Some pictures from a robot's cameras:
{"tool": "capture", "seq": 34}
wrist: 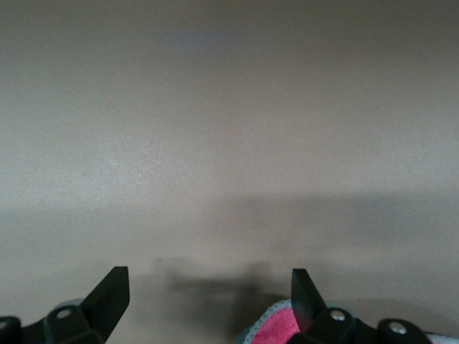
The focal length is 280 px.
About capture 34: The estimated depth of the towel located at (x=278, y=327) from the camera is 6 inches.
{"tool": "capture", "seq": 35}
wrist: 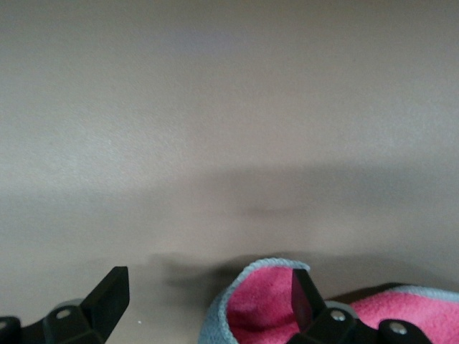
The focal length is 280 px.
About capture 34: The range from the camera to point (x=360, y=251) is 7 inches.
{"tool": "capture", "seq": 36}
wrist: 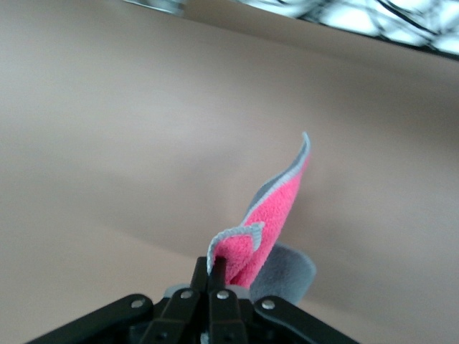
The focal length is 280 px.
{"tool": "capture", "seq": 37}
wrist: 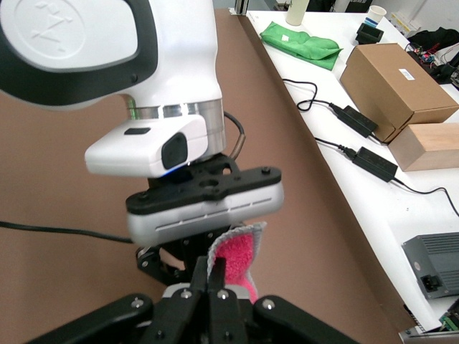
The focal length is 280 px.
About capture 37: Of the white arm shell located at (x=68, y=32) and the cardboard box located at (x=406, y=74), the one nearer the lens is the white arm shell.
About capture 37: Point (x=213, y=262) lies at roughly 6 inches from the camera.
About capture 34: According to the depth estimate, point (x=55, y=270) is 7 inches from the camera.
